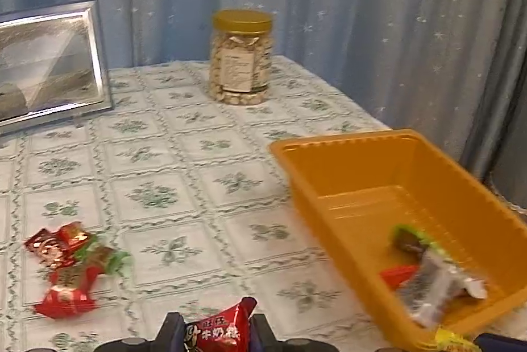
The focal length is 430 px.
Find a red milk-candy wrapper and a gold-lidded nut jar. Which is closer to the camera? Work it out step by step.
Red milk-candy wrapper: pixel (218, 338), depth ~ 13.9 cm
Gold-lidded nut jar: pixel (243, 40), depth ~ 59.9 cm
Compare the depths: 13.9 < 59.9
Closer to the camera: red milk-candy wrapper
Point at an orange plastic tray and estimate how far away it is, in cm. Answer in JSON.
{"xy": [353, 187], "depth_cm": 48.2}
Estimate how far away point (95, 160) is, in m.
0.503
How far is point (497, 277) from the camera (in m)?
0.367
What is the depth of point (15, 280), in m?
0.352
